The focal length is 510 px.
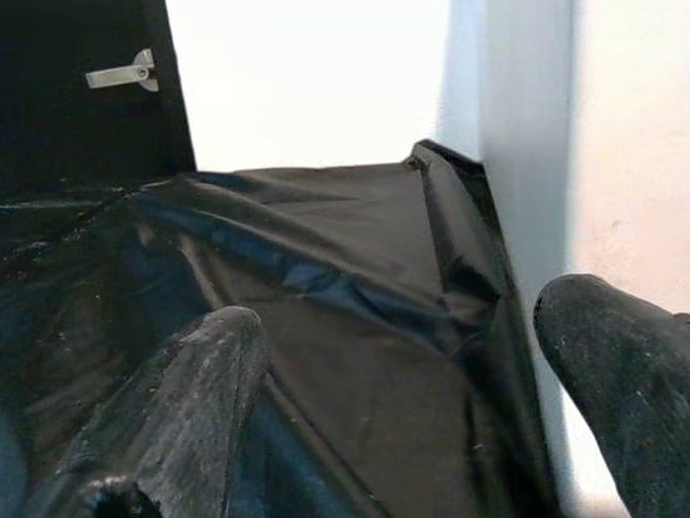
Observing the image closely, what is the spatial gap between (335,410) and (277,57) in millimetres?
584

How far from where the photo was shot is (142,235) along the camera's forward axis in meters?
0.425

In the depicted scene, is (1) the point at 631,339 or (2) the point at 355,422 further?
(2) the point at 355,422

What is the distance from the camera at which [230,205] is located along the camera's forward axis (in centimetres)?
49.5

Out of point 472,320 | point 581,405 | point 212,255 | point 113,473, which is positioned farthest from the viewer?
point 212,255

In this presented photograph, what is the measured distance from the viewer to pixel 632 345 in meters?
0.072

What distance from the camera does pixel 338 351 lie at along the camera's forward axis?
0.253 metres

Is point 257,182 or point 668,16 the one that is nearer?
point 668,16

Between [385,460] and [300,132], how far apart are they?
58.9 cm

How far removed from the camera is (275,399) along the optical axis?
0.723 ft

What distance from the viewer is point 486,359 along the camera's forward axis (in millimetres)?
235

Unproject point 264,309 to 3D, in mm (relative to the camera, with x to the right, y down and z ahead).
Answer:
(-47, 29, 297)

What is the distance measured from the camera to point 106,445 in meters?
0.062

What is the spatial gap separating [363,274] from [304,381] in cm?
11.4

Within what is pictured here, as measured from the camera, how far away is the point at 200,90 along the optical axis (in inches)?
28.23

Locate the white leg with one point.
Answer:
(631, 146)

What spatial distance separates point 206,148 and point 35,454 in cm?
59.9

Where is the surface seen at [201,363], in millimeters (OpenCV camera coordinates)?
(-21, 15, 74)
